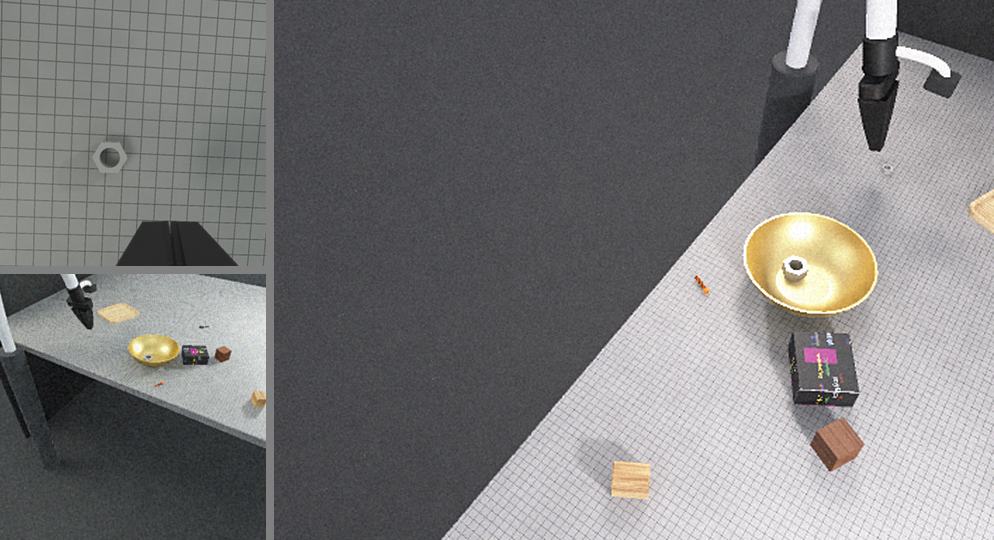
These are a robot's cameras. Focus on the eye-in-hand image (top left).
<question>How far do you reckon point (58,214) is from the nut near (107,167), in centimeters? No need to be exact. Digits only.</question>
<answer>4</answer>
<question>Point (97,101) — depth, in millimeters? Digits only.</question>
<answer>172</answer>
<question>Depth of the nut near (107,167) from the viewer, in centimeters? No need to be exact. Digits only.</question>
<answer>17</answer>
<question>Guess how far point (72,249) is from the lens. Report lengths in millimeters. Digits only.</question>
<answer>178</answer>
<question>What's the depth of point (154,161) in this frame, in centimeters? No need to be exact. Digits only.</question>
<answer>18</answer>
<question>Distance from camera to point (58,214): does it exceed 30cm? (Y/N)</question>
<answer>N</answer>
